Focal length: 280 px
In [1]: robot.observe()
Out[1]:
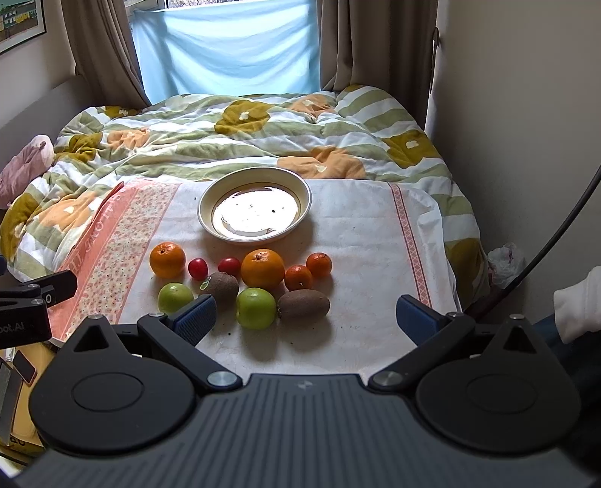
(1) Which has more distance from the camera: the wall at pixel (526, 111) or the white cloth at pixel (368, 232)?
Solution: the wall
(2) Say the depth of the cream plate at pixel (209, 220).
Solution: about 480 mm
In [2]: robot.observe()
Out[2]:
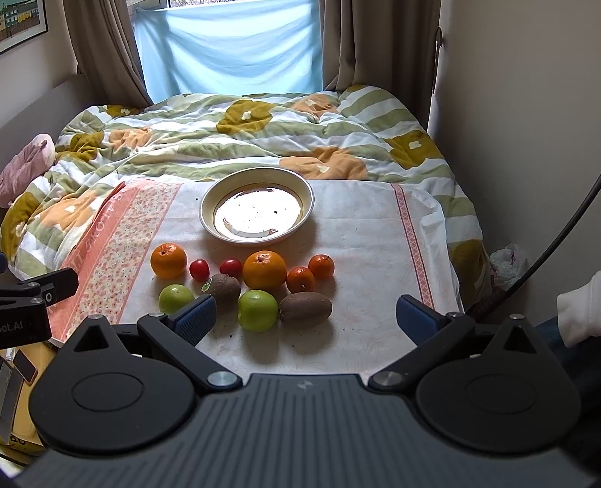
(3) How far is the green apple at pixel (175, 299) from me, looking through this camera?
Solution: about 338 mm
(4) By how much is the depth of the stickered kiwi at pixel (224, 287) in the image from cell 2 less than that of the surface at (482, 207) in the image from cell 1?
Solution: 590 mm
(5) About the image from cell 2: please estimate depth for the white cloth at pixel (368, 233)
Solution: about 466 mm
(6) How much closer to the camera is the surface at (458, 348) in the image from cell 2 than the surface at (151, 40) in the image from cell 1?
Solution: 1150 mm
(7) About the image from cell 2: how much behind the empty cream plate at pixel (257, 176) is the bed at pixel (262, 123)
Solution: about 486 mm
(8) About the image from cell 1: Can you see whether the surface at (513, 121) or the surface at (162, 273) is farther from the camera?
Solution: the surface at (513, 121)
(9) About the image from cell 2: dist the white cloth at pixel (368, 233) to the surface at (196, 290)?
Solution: about 292 mm
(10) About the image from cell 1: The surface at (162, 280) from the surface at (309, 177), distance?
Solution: about 574 mm
